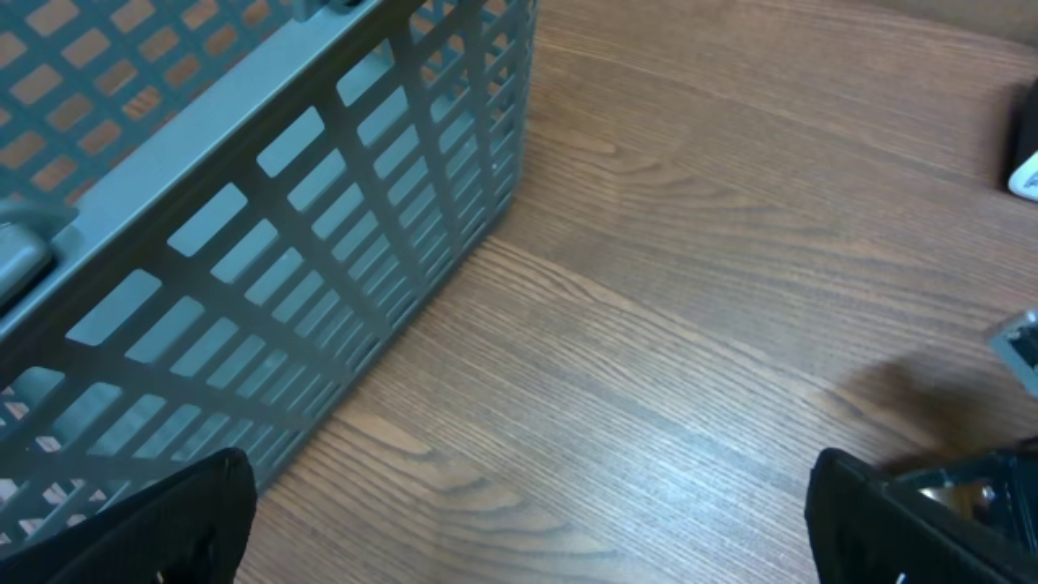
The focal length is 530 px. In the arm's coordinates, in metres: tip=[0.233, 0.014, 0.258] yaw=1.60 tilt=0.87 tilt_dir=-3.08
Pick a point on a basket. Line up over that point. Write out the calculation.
Basket: pixel (261, 245)
Where the gripper would land: (531, 510)
Gap right in the image ~ -0.095 m
Gap up in the image ~ 0.083 m
Image right, in the arm's axes = (cos(yaw), sin(yaw)) = (cos(1.60), sin(1.60)) = (-0.029, 1.000)
Image up, in the arm's axes = (-sin(yaw), cos(yaw)) = (-1.000, -0.029)
Move = gap right * image right + gap up * image up = -0.095 * (-0.029, 1.000) + 0.083 * (-1.000, -0.029) = (-0.080, -0.097) m
Target = tip + move = (0.233, 0.014) + (-0.080, -0.097) = (0.153, -0.083) m
Length of the move = sqrt((-0.080)**2 + (-0.097)**2) = 0.126 m
Lined up before moving (within 0.02 m)? 0.126 >= 0.02, so no
